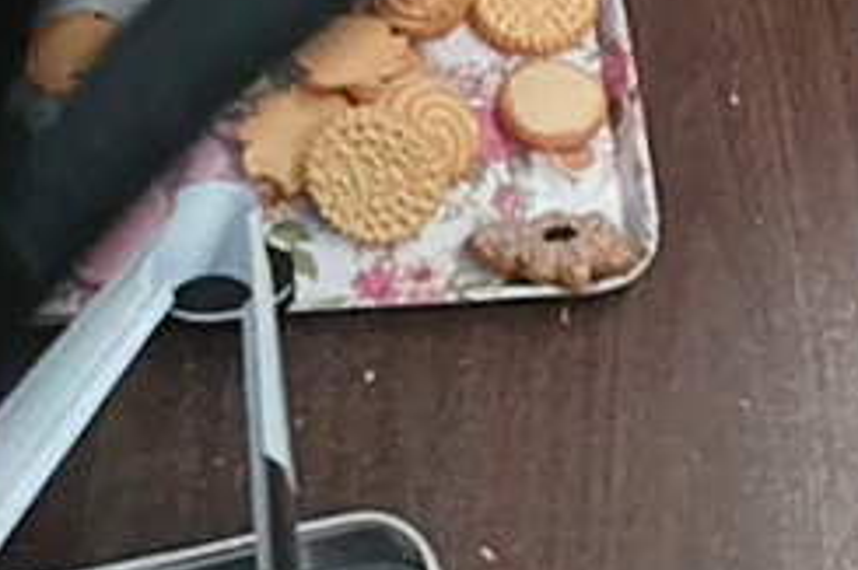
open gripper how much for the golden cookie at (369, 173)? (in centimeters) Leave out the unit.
4.8
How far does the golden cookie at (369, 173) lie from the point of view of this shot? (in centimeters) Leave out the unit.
38.9
